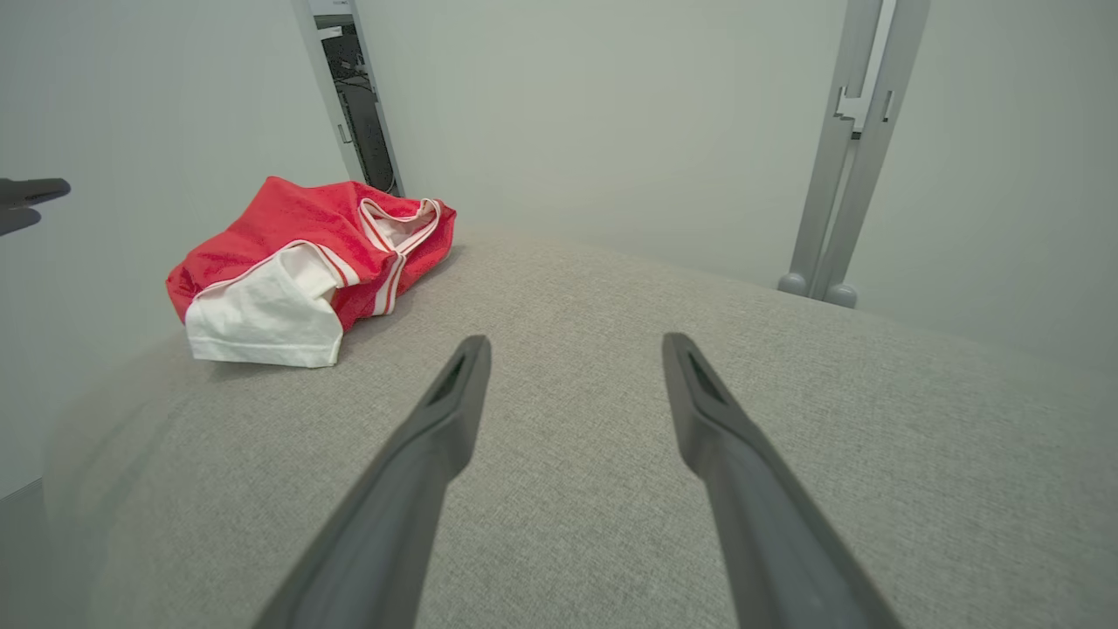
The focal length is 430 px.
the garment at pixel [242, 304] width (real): 23 centimetres
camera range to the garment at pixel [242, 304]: 33 centimetres
